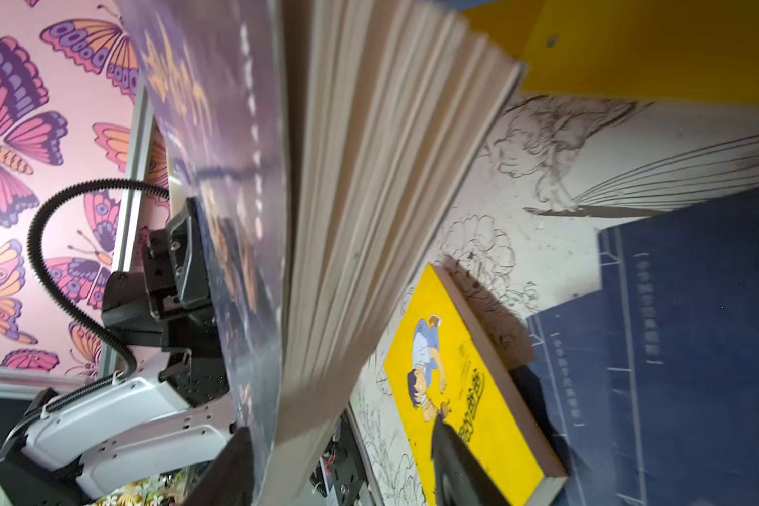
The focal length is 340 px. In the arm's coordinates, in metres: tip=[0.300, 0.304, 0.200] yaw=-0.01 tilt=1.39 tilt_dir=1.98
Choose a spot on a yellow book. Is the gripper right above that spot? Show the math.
Yellow book: pixel (449, 377)
Spot straight below the gripper: (652, 470)
Offset right in the image ≈ -0.134 m
Offset up in the image ≈ 0.078 m
Image right, in the arm's axes = (cos(yaw), sin(yaw)) = (cos(-0.01), sin(-0.01)) = (1.000, -0.010)
Image up, in the arm's axes = (-sin(yaw), cos(yaw)) = (0.010, 1.000)
Move = offset right × image right + offset up × image up = -0.134 × (1.000, -0.010) + 0.078 × (0.010, 1.000) = (-0.133, 0.079) m
New position = tip + move = (0.300, 0.304) + (-0.133, 0.079) = (0.167, 0.383) m
Distance to move = √((-0.133)² + 0.079²) = 0.155 m
Lined up (within 0.02 m)? 0.155 ≥ 0.02, so no
